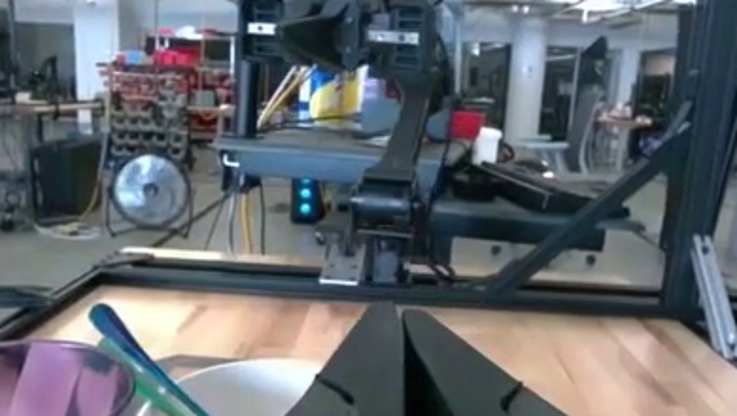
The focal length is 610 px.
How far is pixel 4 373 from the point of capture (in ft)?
0.739

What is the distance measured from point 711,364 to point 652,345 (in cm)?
4.3

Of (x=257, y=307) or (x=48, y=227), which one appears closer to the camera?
(x=257, y=307)

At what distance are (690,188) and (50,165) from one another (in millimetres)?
3488

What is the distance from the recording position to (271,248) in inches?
27.46

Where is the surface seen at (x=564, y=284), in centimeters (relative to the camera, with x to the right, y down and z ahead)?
(19.5, 7.7, 61.7)

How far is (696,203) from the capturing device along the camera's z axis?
631mm

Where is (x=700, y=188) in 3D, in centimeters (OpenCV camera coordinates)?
(33.9, -2.0, 63.3)

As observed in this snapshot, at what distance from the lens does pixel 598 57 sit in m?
3.469

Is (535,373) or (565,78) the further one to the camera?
(565,78)

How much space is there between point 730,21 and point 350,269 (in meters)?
0.442

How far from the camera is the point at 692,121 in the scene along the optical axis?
63.5 centimetres

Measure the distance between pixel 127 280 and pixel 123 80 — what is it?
3.271m

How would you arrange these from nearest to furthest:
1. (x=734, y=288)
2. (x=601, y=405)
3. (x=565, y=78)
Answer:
(x=601, y=405) → (x=734, y=288) → (x=565, y=78)

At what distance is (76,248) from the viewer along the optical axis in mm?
2772

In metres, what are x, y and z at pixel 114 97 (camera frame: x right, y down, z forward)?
(-1.485, -0.645, 3.538)

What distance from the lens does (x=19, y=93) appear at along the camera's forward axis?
394.6 centimetres

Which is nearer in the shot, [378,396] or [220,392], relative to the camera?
[378,396]

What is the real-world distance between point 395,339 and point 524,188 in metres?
0.695

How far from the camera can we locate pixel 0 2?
406.6 cm

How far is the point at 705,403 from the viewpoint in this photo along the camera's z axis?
422 millimetres

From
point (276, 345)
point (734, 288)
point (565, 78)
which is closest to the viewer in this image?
point (276, 345)

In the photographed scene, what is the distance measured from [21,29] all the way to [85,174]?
1.365 metres
